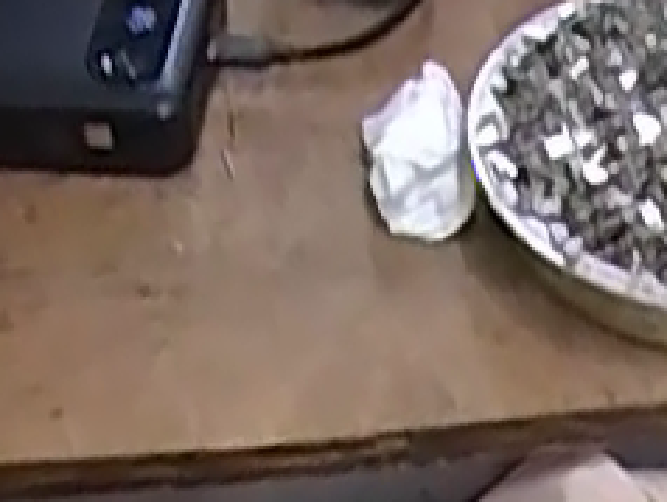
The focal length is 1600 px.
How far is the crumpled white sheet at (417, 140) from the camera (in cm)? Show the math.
Edges: (423, 63), (449, 239)
Real size: about 4.5 cm
Size in pixels = sqrt((449 - 423)^2 + (239 - 63)^2) = 178 px
Distance from the camera = focal length * real size / size in pixels = 1600 * 4.5 / 178 = 40.4 cm
